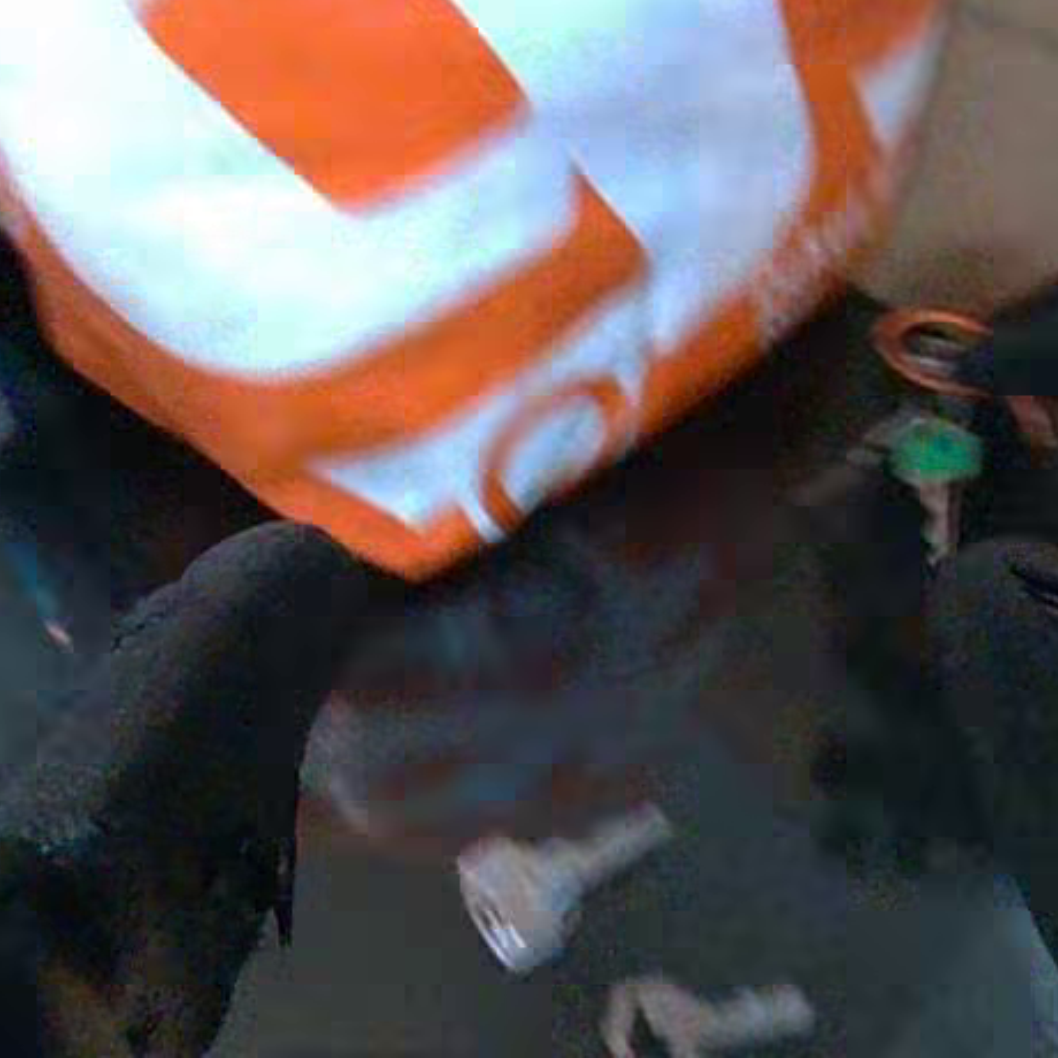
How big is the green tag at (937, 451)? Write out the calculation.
Physical size ~ 3.1 cm
Opposite edges: (891, 451), (980, 451)
Size in the image = 980 - 891 = 89 px
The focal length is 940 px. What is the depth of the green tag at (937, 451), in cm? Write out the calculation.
Depth = focal length * physical size / size in the image = 940 * 3.1 / 89 = 32.7 cm
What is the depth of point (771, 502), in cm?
30.8
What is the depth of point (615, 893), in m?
0.223
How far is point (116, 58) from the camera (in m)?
0.182
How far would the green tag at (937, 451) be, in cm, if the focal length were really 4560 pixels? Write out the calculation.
Depth = focal length * physical size / size in the image = 4560 * 3.1 / 89 = 158.8 cm
